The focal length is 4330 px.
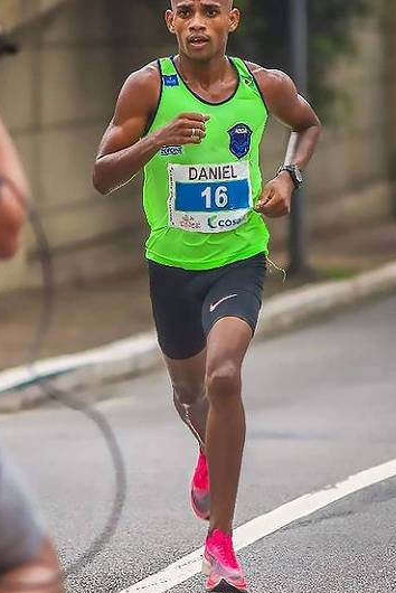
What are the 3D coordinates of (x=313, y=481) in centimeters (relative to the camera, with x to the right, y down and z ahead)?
(47, 76, 1771)

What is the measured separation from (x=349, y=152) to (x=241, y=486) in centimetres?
3143

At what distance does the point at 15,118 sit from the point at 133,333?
5.43m

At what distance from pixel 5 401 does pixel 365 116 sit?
26416mm

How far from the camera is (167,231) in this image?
46.7 ft

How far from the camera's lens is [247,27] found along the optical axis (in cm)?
3712

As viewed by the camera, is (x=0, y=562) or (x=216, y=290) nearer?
(x=0, y=562)

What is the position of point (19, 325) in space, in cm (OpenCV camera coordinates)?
(-126, 20, 3057)

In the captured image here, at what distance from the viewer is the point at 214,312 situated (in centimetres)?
1388

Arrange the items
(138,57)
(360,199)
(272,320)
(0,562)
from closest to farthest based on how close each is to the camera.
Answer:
(0,562), (272,320), (138,57), (360,199)

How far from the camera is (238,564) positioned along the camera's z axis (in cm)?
1363

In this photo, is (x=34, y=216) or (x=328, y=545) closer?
(x=34, y=216)

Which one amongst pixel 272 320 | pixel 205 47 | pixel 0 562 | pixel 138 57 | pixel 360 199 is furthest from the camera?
pixel 360 199

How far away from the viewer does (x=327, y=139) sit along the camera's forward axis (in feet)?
154

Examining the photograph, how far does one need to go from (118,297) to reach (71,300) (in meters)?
0.46

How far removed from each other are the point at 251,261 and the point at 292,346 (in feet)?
50.0

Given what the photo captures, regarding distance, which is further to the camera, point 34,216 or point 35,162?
point 35,162

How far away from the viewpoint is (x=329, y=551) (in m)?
14.7

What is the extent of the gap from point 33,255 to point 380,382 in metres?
10.7

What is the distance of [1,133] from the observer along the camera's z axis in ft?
26.7

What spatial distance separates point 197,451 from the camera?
19767mm

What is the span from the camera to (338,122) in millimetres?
40220

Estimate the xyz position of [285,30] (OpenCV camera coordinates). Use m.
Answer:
(0.77, -2.34, 38.18)
